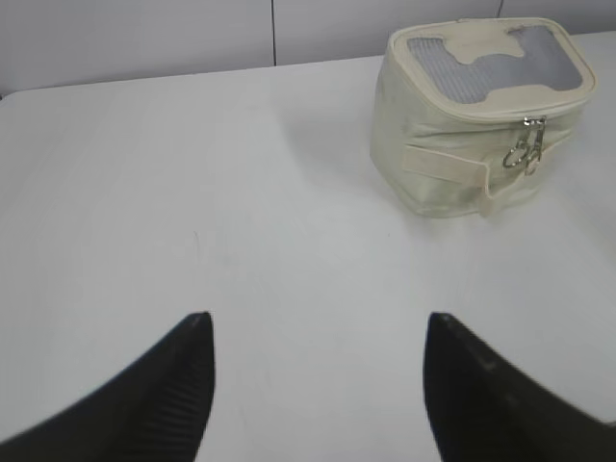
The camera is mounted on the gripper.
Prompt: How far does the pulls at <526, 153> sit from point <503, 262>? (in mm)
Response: It comes to 98 mm.

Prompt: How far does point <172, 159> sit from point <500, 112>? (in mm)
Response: It comes to 350 mm.

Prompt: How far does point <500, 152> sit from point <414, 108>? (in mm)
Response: It comes to 88 mm.

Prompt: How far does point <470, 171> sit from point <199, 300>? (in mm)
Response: It comes to 261 mm.

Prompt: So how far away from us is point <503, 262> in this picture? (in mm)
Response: Maybe 428 mm.

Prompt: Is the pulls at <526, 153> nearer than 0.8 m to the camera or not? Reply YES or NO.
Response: YES

